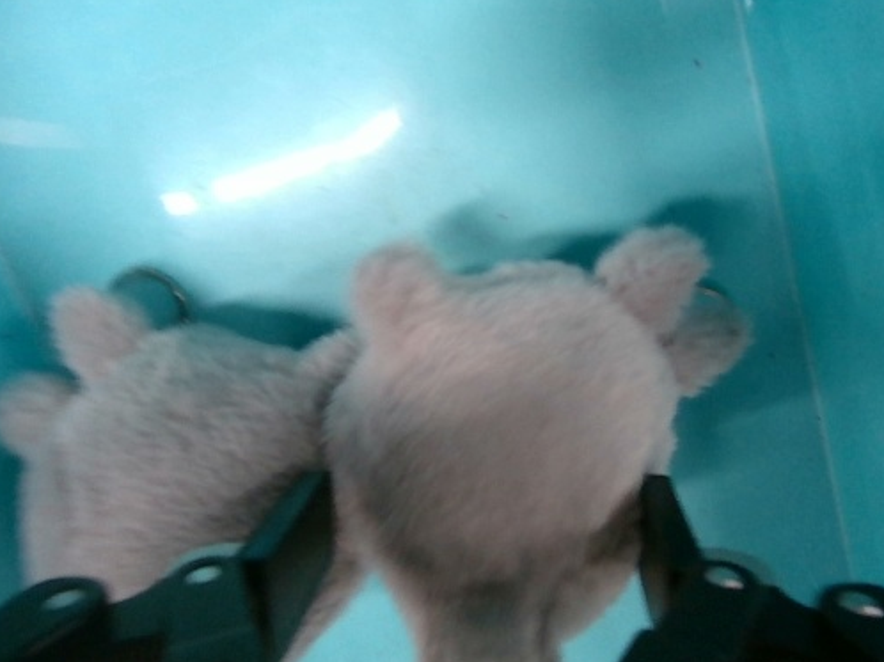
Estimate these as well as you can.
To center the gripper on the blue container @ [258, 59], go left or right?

Left.

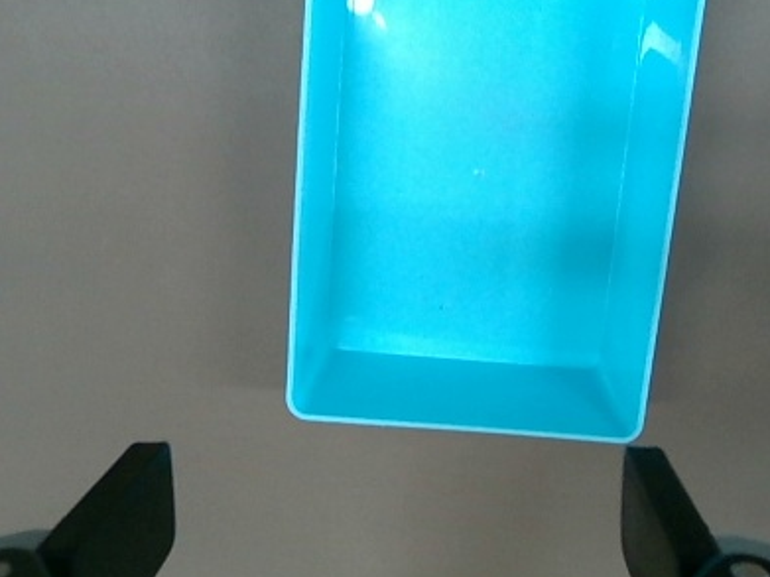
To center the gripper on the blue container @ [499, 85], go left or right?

Right.

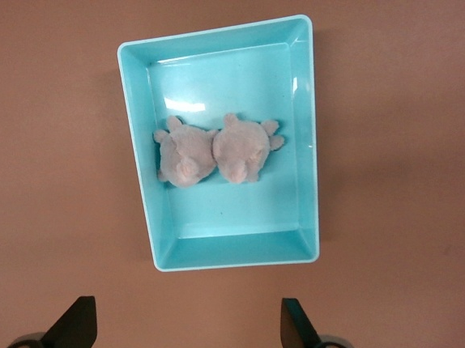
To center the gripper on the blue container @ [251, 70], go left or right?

Right.

